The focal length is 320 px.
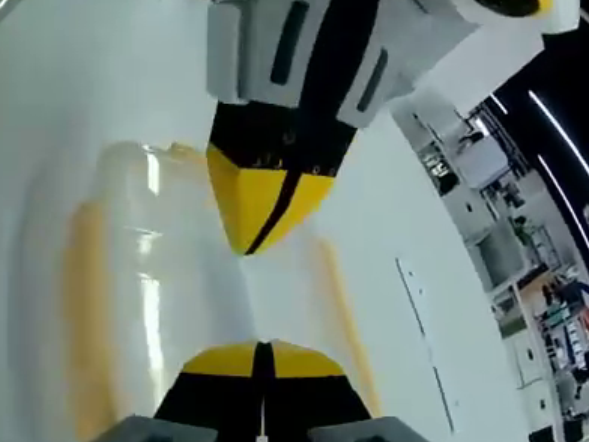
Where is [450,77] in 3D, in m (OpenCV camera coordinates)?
(1.598, -1.399, 2.670)

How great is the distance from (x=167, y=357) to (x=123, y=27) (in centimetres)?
38.9

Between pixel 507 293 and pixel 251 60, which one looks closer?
pixel 251 60

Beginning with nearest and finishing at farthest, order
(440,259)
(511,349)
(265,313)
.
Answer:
(265,313) → (440,259) → (511,349)

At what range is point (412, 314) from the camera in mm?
429

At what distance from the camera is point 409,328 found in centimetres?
40.2

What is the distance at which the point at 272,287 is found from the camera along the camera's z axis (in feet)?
0.881

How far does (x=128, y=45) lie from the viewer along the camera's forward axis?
0.978 feet

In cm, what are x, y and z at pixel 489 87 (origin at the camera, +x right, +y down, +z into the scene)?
(229.9, -148.0, 292.8)

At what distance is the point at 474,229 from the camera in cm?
210.5

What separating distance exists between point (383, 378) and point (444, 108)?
280.4 cm

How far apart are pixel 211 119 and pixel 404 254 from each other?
0.381m

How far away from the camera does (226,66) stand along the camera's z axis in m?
0.083

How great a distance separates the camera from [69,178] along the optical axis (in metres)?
0.179

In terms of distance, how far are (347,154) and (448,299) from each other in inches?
14.08

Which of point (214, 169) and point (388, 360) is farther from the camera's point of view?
point (388, 360)

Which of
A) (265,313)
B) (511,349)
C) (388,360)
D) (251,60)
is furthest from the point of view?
(511,349)

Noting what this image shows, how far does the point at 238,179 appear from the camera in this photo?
10.6 centimetres

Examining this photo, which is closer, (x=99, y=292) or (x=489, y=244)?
(x=99, y=292)

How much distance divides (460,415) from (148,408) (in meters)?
0.477

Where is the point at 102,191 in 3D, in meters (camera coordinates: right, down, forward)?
(-0.136, -0.020, 0.196)

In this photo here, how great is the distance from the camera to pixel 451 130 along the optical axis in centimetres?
244.6

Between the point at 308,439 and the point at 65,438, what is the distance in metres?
0.144
